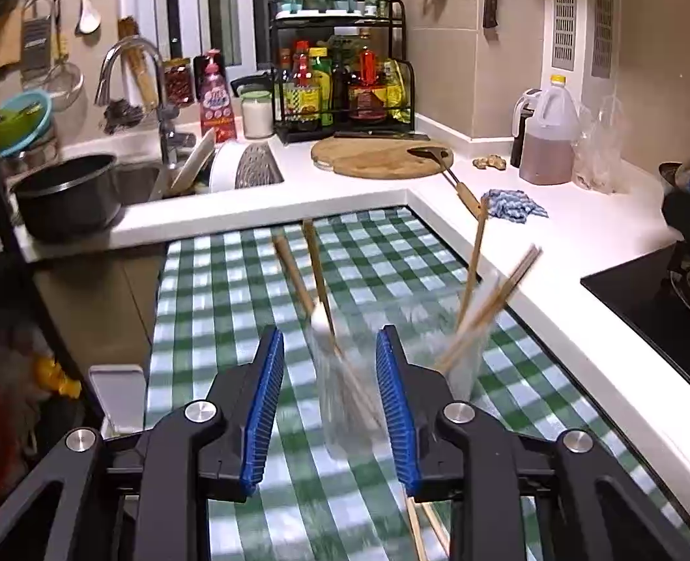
Between the point at (404, 397) and the point at (538, 100), which is nearer the lens?
a) the point at (538, 100)
b) the point at (404, 397)
b
Between the checked cloth at (227, 288) and the point at (628, 78), which is nearer the lens?
a) the point at (628, 78)
b) the checked cloth at (227, 288)
b
Between the point at (410, 73) and the point at (120, 391), which is nearer the lens?
a) the point at (120, 391)
b) the point at (410, 73)
a
Between the point at (289, 131) and the point at (422, 200), which is nearer the lens?
a) the point at (289, 131)
b) the point at (422, 200)
b
Distance from the point at (628, 78) to the checked cloth at (227, 288)?
a) 63 cm
b) 165 cm
c) 267 cm
d) 102 cm
d
In three-dimensional space, how far apart are the point at (410, 73) and the point at (538, 100)?
a) 43 cm
b) 74 cm
c) 15 cm
d) 25 cm
a
For the log: distance between the point at (120, 391) and the point at (404, 397)?
a) 207 cm
b) 95 cm
b
